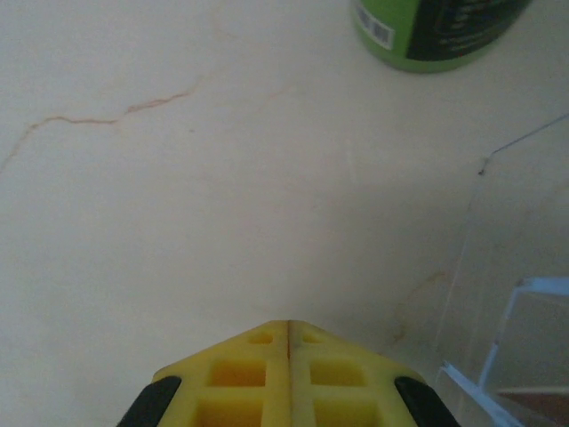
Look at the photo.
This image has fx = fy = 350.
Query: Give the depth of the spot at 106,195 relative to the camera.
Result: 131 millimetres
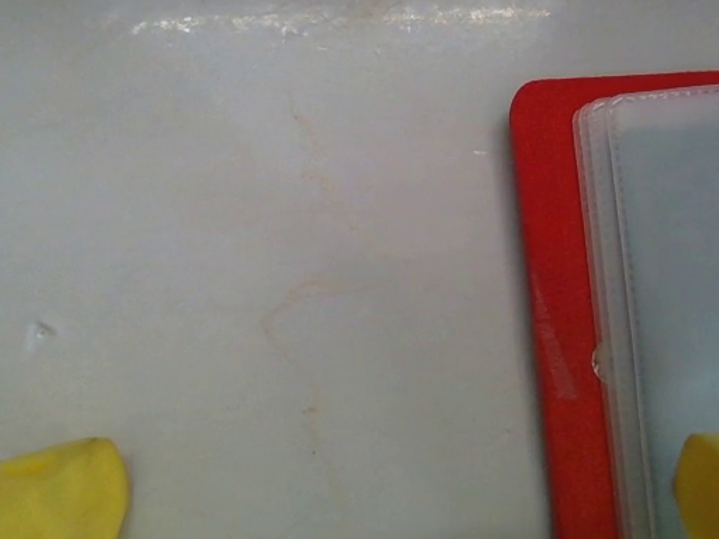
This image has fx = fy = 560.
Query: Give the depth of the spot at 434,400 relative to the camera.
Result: 102 millimetres
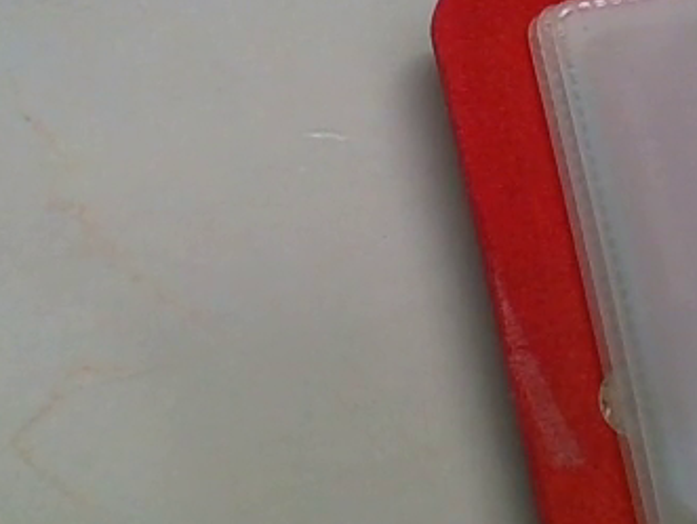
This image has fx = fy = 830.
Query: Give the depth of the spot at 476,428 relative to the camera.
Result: 105 millimetres
